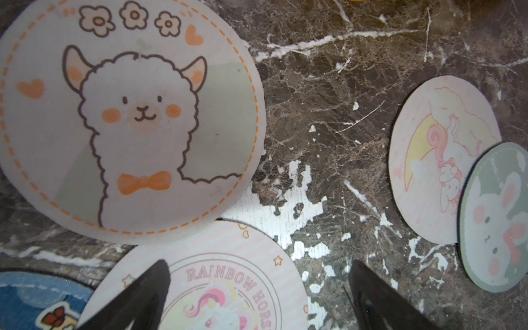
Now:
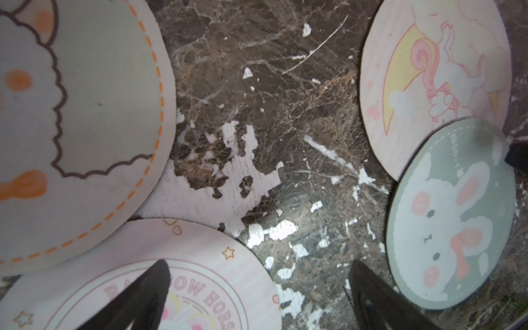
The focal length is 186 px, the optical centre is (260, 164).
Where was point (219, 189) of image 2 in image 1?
[279, 208]
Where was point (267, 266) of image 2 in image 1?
[303, 278]
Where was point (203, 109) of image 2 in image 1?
[279, 148]
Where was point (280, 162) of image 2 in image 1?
[325, 197]
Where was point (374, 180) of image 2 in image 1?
[391, 224]
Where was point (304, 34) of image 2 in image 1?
[354, 108]
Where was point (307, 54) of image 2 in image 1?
[354, 122]
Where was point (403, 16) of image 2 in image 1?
[423, 106]
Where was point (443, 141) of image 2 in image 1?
[449, 202]
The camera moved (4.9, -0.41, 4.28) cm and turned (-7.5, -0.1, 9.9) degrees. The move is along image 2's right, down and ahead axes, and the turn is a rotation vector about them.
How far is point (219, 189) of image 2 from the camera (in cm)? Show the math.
Same point in image 1: (279, 208)
Lens distortion: small
Without the rotation = (279, 208) rotated by (7.5, 0.1, -9.9) degrees = (284, 179)
Disparity in x = 284 - 219 = 65 px
Pixels from centre = 284 - 260 = 24 px
Depth = (focal length * move right - pixels from centre * move ahead) / disparity = (186 * 4.9 - 24 * 4.28) / 65 = (911.4 - 102.72) / 65 = 808.68 / 65 = 12.4 cm
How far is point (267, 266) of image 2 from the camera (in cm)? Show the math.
Same point in image 1: (303, 278)
Lens distortion: small, but non-square pixels can throw off triangulation
Depth by eye ~ 13.9 cm
